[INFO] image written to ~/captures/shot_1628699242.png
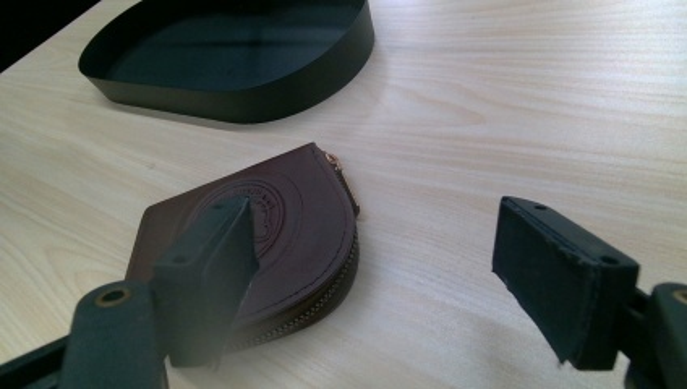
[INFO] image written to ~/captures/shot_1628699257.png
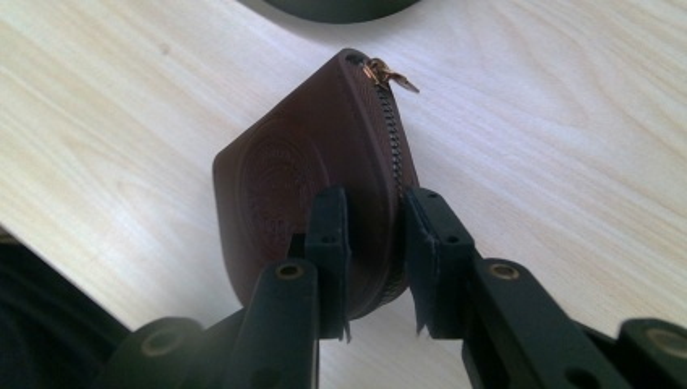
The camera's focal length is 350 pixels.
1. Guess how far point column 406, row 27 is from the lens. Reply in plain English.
About 17.5 centimetres from the camera.
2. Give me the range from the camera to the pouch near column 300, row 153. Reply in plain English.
The pouch near column 300, row 153 sits about 13.4 centimetres away.
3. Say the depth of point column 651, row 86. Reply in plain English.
16.3 centimetres, roughly.
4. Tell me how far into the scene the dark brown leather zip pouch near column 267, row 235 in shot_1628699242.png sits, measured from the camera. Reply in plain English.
Somewhere near 15.4 centimetres.
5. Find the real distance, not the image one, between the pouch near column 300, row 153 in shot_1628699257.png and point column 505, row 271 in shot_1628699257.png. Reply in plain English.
Roughly 8.5 centimetres in a straight line.
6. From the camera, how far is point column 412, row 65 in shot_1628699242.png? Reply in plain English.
Around 23.8 centimetres.
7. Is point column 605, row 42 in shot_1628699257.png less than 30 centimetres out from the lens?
Yes.
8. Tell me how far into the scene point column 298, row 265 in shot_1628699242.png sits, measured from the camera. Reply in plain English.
The camera is 14.2 centimetres from point column 298, row 265 in shot_1628699242.png.
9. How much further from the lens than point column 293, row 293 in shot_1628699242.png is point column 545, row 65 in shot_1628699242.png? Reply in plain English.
by 7.1 centimetres
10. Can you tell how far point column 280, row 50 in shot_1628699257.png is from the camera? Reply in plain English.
Estimated at 18.5 centimetres.
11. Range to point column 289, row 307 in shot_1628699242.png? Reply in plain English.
Approximately 13.3 centimetres.
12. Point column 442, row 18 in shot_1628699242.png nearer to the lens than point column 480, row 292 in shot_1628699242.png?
No.
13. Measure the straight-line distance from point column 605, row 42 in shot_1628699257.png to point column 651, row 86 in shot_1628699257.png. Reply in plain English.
Best guess: 3.0 centimetres.
